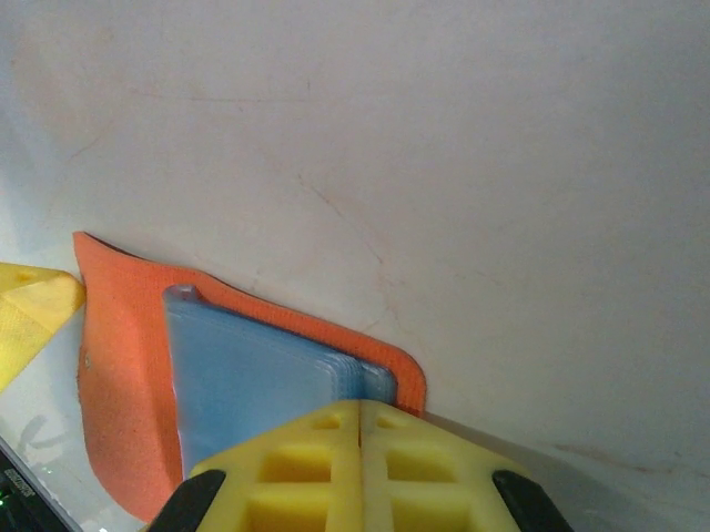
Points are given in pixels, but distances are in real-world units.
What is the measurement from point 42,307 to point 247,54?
5.05 inches

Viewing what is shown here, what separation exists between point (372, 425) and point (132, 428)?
117 mm

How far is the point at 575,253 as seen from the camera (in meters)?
0.065

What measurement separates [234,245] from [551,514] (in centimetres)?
8.7

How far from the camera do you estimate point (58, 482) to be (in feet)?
0.959

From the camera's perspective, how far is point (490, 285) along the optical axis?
74mm

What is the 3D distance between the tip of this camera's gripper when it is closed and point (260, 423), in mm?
29

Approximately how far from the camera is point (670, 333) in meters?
0.060

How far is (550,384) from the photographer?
0.072 metres

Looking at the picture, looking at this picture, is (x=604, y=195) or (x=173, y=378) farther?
(x=173, y=378)

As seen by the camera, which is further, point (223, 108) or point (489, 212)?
point (223, 108)

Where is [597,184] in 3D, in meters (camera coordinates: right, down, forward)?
(0.034, -0.011, 0.061)

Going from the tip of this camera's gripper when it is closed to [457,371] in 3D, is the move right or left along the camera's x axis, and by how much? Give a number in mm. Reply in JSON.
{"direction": "right", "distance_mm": 18}

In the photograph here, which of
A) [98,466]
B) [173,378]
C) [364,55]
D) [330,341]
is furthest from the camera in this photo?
[98,466]

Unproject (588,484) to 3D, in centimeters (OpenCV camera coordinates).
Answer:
(4.0, 3.7, 7.3)

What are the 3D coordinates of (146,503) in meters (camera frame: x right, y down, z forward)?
(-0.078, 0.090, 0.164)

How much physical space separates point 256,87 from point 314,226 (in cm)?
3.2

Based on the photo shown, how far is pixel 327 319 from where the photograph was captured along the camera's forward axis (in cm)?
9.9

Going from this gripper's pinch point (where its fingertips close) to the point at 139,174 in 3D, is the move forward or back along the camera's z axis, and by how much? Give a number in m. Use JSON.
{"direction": "forward", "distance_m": 0.035}

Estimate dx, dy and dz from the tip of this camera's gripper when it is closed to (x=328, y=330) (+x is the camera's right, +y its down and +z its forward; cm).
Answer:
(-0.7, -1.9, 0.4)

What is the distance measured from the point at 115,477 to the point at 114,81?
0.151 metres

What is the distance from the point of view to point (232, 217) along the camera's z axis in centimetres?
10.9

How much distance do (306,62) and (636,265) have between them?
6.6 centimetres

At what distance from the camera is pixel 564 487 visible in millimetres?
76

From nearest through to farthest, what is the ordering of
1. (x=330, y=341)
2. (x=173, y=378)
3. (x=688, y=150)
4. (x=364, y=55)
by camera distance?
(x=688, y=150)
(x=364, y=55)
(x=330, y=341)
(x=173, y=378)

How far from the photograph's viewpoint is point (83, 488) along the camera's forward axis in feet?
0.848

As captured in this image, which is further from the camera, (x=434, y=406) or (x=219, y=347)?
(x=219, y=347)
